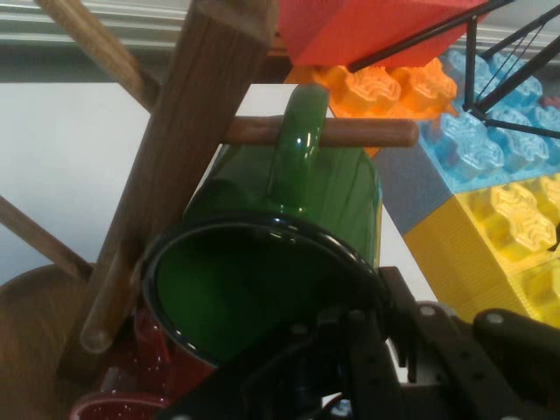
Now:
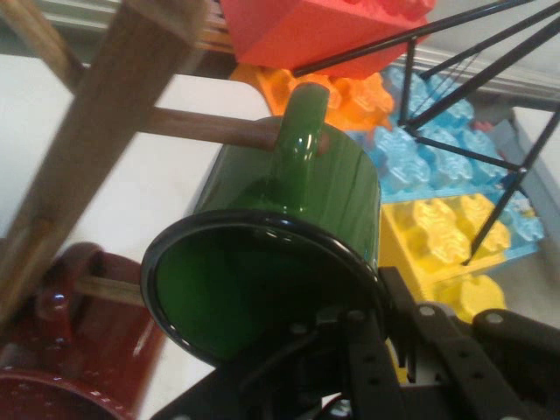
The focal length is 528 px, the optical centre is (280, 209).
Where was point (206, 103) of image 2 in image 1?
[266, 109]
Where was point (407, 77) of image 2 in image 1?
[470, 59]
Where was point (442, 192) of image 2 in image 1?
[518, 175]
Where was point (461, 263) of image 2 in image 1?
[548, 249]
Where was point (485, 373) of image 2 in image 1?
on the gripper
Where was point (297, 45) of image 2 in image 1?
[352, 39]
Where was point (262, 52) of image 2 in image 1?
[316, 52]
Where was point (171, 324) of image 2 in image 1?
moved
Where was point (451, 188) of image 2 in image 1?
[528, 170]
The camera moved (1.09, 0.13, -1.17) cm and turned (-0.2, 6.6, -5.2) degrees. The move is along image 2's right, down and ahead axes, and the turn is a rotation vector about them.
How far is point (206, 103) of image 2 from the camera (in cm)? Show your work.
Same point in image 1: (266, 109)
Lens distortion: small
Without the rotation = (266, 109) rotated by (0.2, -6.6, 5.2) degrees = (214, 103)
Disparity in x = 214 - 206 = 8 px, too small to triangulate
Depth by eye ~ 61.8 cm
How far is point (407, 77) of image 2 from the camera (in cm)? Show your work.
Same point in image 1: (470, 59)
Lens distortion: small
Without the rotation = (470, 59) rotated by (0.2, -6.6, 5.2) degrees = (416, 77)
Disparity in x = 416 - 407 = 9 px, too small to triangulate
Depth by eye ~ 96.7 cm
